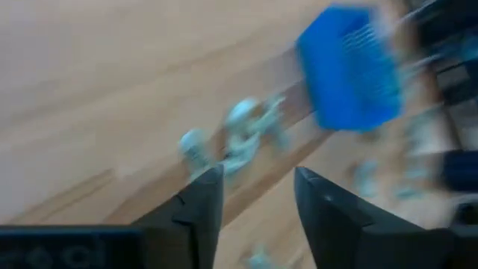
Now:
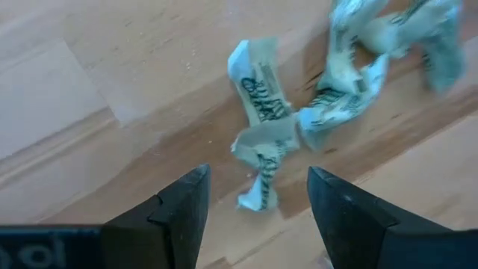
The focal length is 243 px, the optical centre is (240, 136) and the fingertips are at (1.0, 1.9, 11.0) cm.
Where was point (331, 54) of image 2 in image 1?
[229, 136]
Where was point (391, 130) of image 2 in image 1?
[265, 173]
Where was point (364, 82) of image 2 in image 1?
[247, 149]
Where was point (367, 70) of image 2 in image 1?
[247, 143]
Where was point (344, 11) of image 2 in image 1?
[232, 117]
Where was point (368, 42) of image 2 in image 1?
[246, 130]
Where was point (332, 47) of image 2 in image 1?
[229, 133]
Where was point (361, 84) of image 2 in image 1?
[245, 150]
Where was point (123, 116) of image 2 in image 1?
[119, 174]
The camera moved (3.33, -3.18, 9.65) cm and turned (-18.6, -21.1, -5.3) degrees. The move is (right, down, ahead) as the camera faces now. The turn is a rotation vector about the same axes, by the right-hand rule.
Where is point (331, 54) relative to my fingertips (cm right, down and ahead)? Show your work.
Same point in image 1: (229, 136)
Lens distortion: small
With the camera's turn undone = (229, 136) rotated by (18.6, 21.1, 5.3) degrees = (328, 54)
Parallax in x = 328 − 331 = -3 px, too small to triangulate
Depth by eye ≈ 11.0 cm
Right of the camera = (x − centre x) × depth / focal length = (331 − 240) × 11.0 / 243 = 4.1 cm
Down from the camera = (y − centre y) × depth / focal length = (54 − 136) × 11.0 / 243 = -3.7 cm
Offset = (right, down, depth) − fingertips = (4.1, -3.7, 11.0) − (1.0, 1.9, 11.0) = (3.1, -5.6, 0.0) cm
Between the fingers? no
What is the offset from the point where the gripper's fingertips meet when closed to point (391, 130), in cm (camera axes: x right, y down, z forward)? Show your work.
Same point in image 1: (265, 173)
Lens distortion: small
With the camera's turn undone = (265, 173) rotated by (18.6, 21.1, 5.3) degrees = (364, 99)
Parallax in y = 99 − 130 = -31 px
Pixels from centre = 99 − 136 = -37 px
Depth = (focal length × move down − pixels from centre × move ahead) / parallax = (243 × (-3.18) − (-37) × 9.65) / (-31) = (-772.74 − (-357.05)) / (-31) = -415.69 / (-31) = 13.4 cm
Right of the camera = (x − centre x) × depth / focal length = (391 − 240) × 13.4 / 243 = 8.3 cm
Down from the camera = (y − centre y) × depth / focal length = (130 − 136) × 13.4 / 243 = -0.3 cm
Offset = (right, down, depth) − fingertips = (8.3, -0.3, 13.4) − (1.0, 1.9, 11.0) = (7.3, -2.2, 2.4) cm
Between the fingers? no
